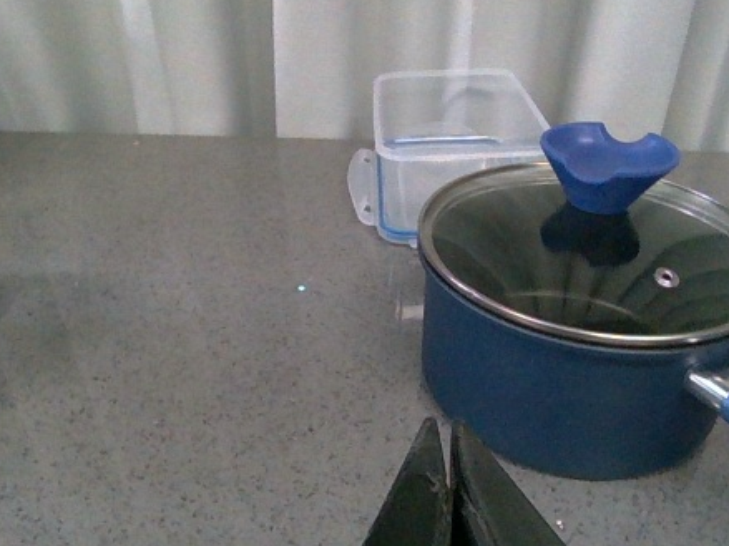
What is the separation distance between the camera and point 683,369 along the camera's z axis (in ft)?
0.86

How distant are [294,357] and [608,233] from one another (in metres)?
0.19

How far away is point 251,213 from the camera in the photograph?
55.0 centimetres

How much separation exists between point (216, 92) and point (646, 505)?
55.7 centimetres

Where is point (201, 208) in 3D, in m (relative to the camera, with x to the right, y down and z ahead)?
(-0.136, -0.054, 0.557)

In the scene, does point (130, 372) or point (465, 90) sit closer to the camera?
point (130, 372)

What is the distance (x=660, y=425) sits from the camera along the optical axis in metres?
0.28

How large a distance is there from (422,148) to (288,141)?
0.465 feet

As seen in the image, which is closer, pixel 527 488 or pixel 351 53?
pixel 527 488

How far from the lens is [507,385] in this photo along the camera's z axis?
0.29 metres

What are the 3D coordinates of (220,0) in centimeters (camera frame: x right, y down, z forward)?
(-13.7, -25.9, 63.4)

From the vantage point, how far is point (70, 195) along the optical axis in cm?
58.5

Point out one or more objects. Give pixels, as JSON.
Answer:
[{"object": "pot", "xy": [592, 322]}]

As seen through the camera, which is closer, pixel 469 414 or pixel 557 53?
pixel 469 414

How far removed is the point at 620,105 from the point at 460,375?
44.4cm

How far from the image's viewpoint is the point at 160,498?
0.30 m

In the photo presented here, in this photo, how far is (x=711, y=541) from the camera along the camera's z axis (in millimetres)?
277

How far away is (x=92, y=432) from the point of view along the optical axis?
0.34 m
